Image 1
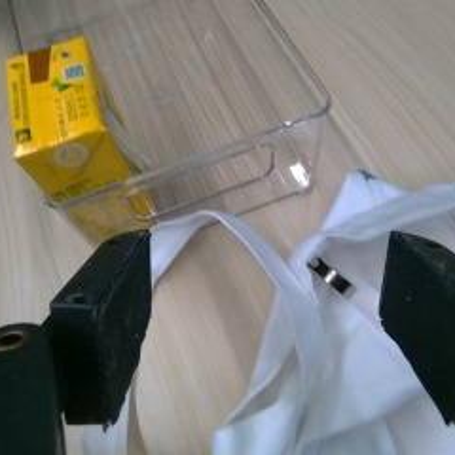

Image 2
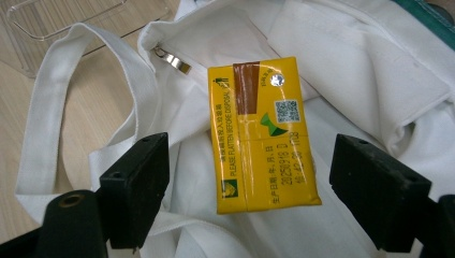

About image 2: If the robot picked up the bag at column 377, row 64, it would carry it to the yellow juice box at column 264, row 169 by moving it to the left in the frame.
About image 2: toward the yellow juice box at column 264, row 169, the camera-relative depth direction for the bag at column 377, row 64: closer
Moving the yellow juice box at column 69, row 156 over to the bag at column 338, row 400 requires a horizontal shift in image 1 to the right.
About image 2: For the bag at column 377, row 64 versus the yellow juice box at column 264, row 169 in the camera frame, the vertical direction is up.
